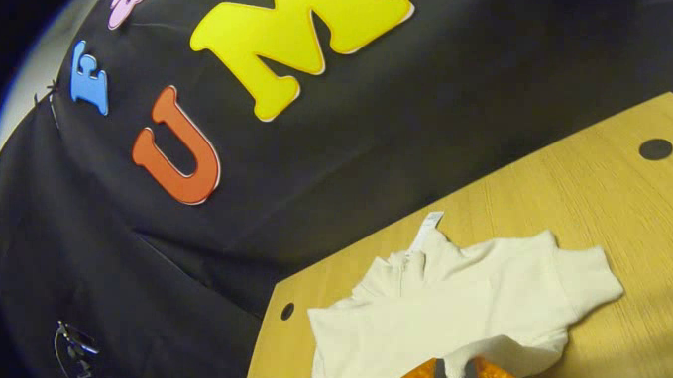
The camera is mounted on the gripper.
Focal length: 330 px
From where the picture was taken, point (251, 34) is about 51.7 centimetres away.
Ranking point (609, 155) and point (628, 261) by depth, the farther comes out as point (609, 155).
A straight line from point (609, 155) to point (238, 90) would be 68.2 centimetres long.
